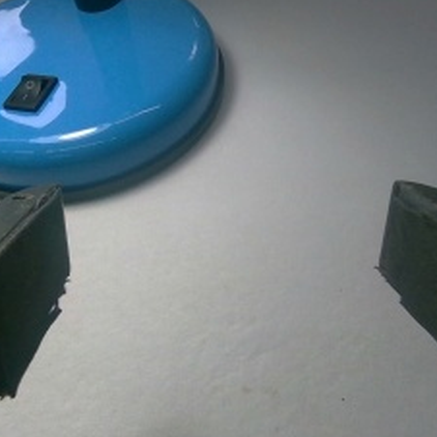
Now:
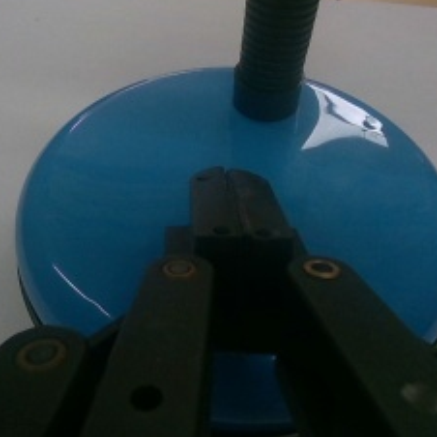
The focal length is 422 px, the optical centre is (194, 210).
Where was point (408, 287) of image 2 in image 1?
[161, 93]
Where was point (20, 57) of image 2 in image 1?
out of view
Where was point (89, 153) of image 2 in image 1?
out of view
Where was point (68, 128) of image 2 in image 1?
out of view
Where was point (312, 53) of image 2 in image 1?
out of view
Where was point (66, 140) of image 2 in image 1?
out of view
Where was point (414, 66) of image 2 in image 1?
out of view
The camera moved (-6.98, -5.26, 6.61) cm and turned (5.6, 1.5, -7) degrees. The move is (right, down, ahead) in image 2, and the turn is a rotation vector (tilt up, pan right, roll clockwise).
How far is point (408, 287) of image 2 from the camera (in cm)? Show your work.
Same point in image 1: (161, 93)
Lens distortion: small
With the camera's turn undone = (161, 93) rotated by (-5.6, -1.5, 7) degrees = (162, 132)
Shift in x = 162 - 408 = -246 px
Pixels from centre = 162 - 194 = -32 px
Depth = (focal length * move right - pixels from centre * move ahead) / shift = (422 * (-6.98) - (-32) * 6.61) / (-246) = (-2945.56 - (-211.52)) / (-246) = -2734.04 / (-246) = 11.1 cm
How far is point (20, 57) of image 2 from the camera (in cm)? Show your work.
Same point in image 1: out of view, so can't triangulate
Depth: about 23.3 cm
